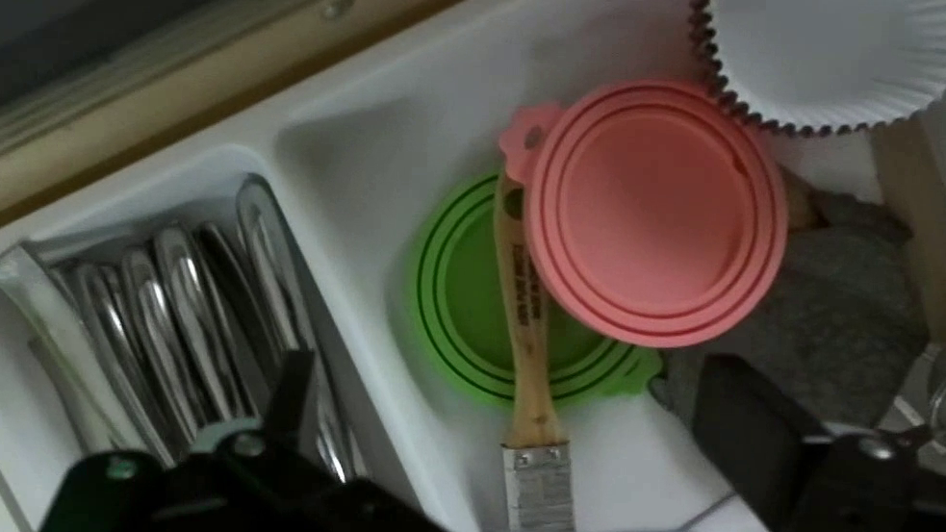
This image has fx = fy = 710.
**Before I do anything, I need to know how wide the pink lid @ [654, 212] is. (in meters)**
0.087

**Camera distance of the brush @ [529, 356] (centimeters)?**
25.0

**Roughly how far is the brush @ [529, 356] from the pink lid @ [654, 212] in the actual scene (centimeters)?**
6.4

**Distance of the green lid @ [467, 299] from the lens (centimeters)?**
25.6

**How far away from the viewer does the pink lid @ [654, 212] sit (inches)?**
9.2

